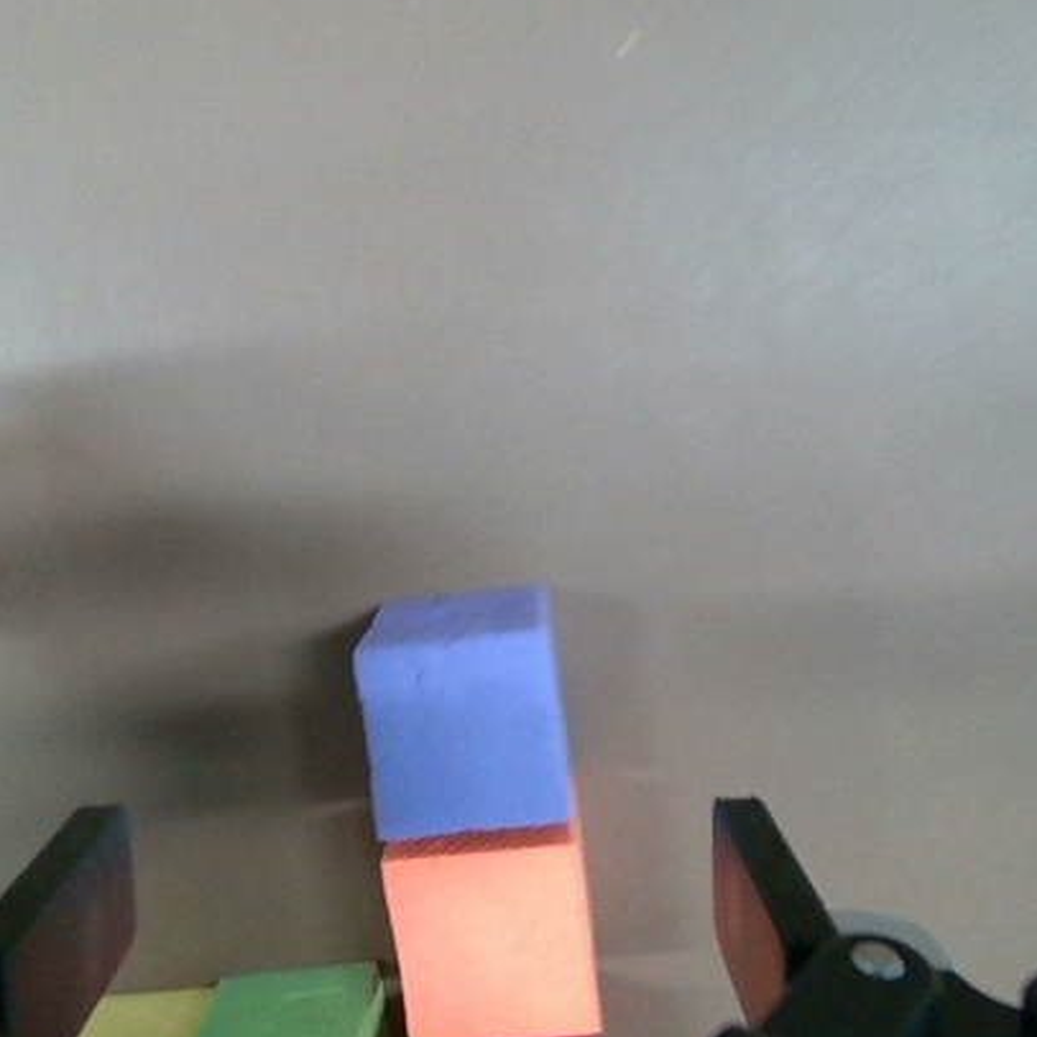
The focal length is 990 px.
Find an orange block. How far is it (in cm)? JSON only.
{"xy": [486, 936], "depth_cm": 29.0}
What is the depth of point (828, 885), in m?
0.350
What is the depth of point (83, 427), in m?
0.349
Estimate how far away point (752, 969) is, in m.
0.128
